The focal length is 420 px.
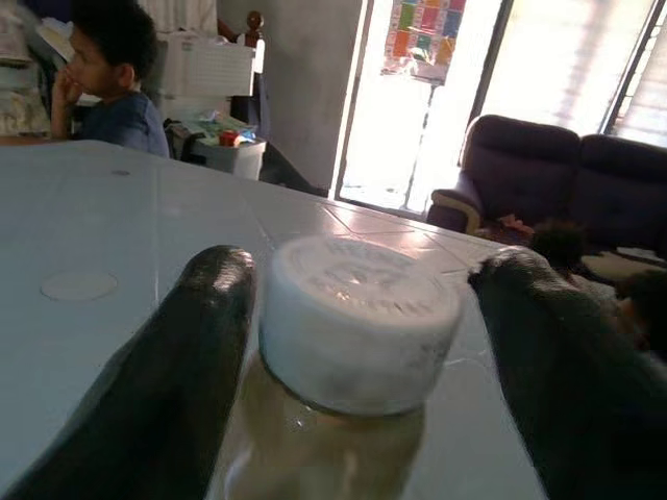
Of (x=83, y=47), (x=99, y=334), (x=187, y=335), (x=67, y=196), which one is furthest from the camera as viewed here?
(x=83, y=47)

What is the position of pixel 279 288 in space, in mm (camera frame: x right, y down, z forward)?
(-10, 8, 75)

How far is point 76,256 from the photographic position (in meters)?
0.332

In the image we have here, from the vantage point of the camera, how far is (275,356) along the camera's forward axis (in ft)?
0.247

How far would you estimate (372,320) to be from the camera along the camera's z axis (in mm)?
68

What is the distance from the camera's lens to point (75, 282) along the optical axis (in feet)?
0.971

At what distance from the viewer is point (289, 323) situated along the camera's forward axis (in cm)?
7.2

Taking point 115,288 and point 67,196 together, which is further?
point 67,196

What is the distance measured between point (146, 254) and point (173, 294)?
31.0cm

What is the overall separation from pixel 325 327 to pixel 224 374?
0.019m

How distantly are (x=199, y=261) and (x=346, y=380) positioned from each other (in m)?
0.035

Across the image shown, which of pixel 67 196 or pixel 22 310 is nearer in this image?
pixel 22 310

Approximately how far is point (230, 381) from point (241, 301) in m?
0.014

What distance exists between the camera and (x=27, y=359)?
0.220m

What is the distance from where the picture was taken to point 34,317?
0.254 meters

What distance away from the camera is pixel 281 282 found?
0.246 feet

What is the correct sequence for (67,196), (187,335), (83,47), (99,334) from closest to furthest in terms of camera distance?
(187,335), (99,334), (67,196), (83,47)

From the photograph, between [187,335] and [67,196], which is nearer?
[187,335]

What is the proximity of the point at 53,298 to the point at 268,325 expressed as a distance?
0.864 ft

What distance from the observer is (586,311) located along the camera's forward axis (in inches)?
2.77

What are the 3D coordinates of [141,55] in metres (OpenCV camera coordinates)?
(-0.451, -0.443, 0.984)

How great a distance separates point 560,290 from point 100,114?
1016 millimetres

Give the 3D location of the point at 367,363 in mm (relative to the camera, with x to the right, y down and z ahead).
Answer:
(5, 19, 68)
